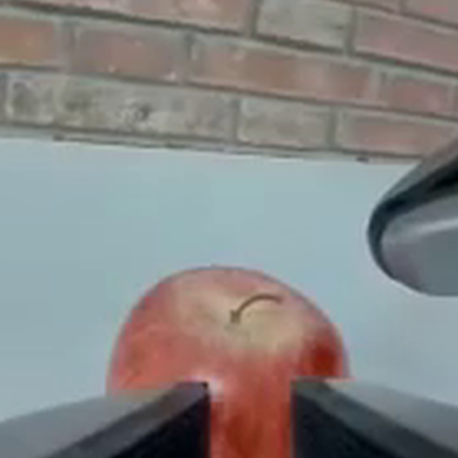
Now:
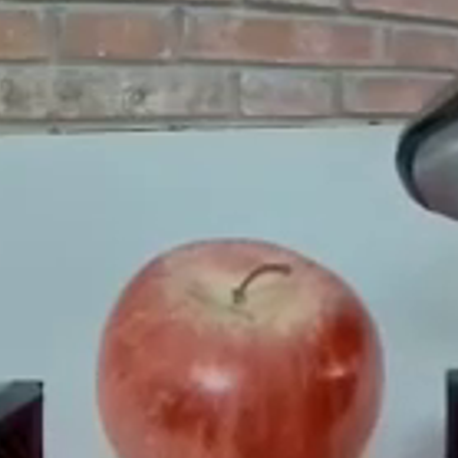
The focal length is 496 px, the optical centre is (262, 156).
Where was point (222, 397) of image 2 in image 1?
[219, 400]
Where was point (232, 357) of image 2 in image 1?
[230, 368]
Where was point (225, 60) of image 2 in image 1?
[227, 88]
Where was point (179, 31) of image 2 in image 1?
[187, 56]
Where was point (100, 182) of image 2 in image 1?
[100, 194]
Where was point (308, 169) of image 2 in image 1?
[295, 200]
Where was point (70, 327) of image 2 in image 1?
[69, 329]
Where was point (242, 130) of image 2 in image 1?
[236, 154]
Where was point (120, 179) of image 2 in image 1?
[119, 192]
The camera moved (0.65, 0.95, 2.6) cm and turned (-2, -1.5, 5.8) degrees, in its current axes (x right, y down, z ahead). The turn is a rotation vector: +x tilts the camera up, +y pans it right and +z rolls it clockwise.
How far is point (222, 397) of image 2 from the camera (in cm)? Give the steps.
Match in image 1: (219, 400)
Lens distortion: too large to triangulate
Estimated depth ~ 9.5 cm
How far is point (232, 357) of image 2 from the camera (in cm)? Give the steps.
Match in image 1: (230, 368)
Lens distortion: too large to triangulate
Estimated depth ~ 10.0 cm
